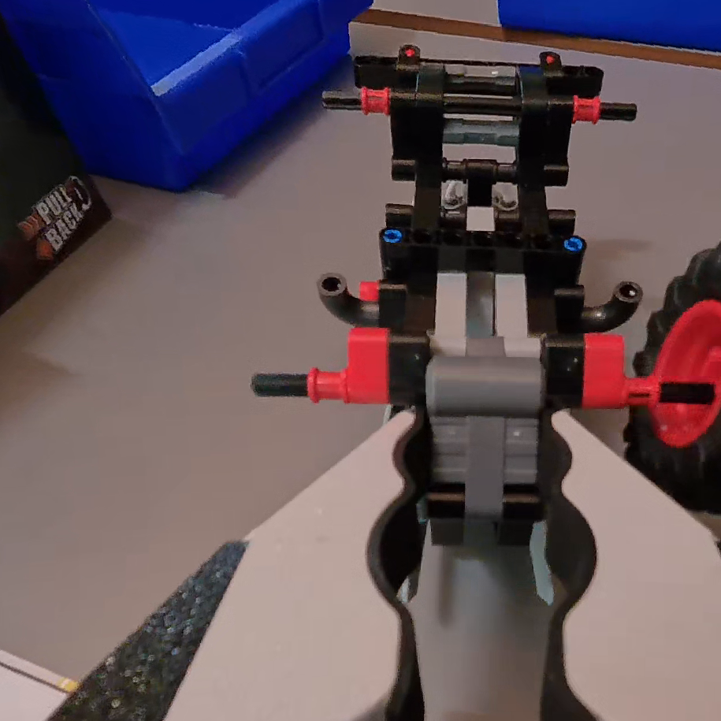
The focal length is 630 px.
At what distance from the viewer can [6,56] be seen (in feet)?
1.044

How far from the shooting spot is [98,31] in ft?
1.056

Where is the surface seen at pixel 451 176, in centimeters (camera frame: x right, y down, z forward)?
(3.0, -5.4, 20.8)

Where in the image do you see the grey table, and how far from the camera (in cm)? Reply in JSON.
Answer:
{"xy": [124, 465], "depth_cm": 24.9}

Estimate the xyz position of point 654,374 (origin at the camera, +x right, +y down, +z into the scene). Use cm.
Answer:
(6.5, 0.3, 13.2)

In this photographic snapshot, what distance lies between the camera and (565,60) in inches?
17.54

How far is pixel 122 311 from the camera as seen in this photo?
316 mm

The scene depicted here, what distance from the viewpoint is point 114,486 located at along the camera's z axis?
0.795ft

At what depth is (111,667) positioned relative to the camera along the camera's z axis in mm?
77

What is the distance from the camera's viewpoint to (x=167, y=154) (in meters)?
0.363

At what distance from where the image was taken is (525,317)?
0.533 ft

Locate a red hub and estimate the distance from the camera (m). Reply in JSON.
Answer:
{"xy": [693, 375], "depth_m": 0.127}
